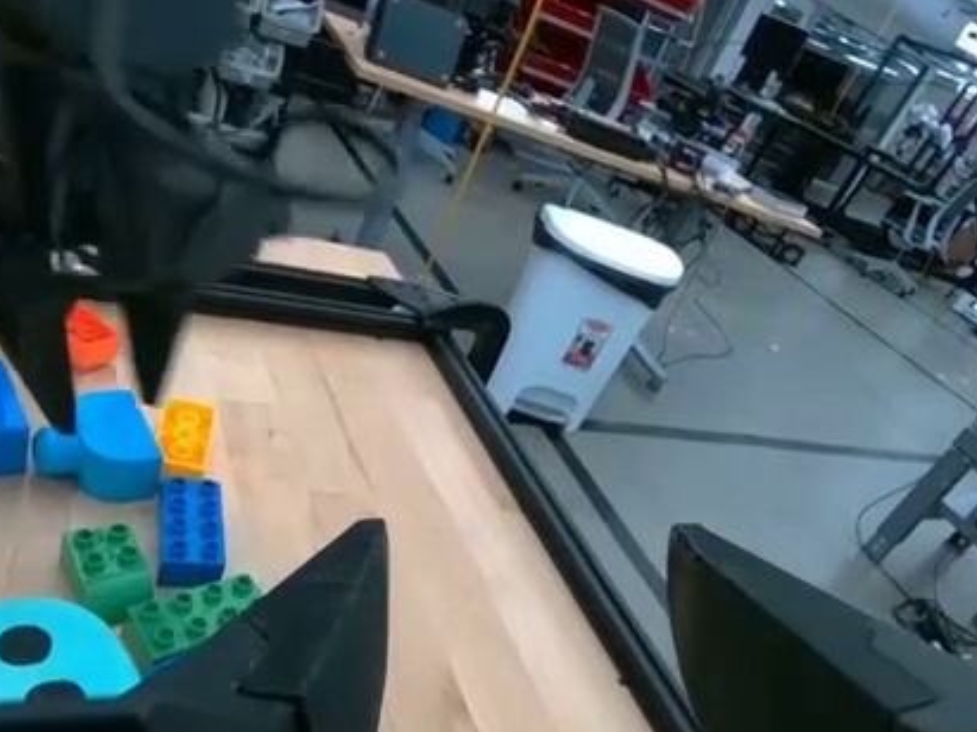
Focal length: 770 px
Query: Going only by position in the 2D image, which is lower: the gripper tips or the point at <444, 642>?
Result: the point at <444, 642>
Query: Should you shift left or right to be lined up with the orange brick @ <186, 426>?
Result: left
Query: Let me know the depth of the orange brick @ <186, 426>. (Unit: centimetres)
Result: 46.7
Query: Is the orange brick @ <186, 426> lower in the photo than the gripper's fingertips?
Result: no
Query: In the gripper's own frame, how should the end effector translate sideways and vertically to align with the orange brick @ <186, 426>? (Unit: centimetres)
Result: 17.9 to the left, 11.0 down
